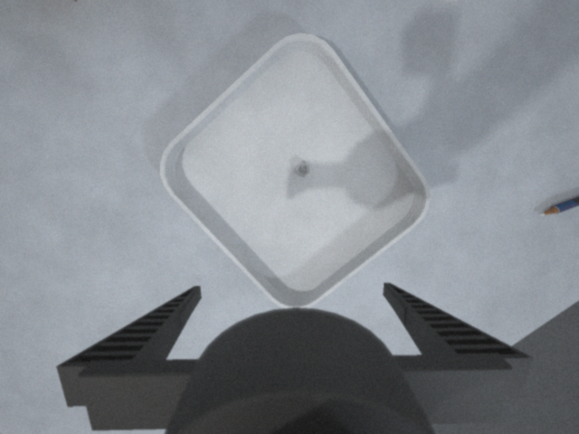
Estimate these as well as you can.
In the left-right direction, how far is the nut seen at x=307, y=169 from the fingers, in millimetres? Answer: From here, 17 mm to the right.
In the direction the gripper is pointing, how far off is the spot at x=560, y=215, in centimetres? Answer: That'd be 13.6 cm.
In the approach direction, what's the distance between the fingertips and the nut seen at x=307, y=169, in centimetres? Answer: Roughly 12.0 cm.
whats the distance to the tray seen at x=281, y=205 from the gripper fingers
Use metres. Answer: About 0.128 m.
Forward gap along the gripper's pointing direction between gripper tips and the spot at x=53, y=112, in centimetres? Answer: Around 12.6 cm forward.
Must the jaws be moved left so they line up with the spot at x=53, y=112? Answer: yes
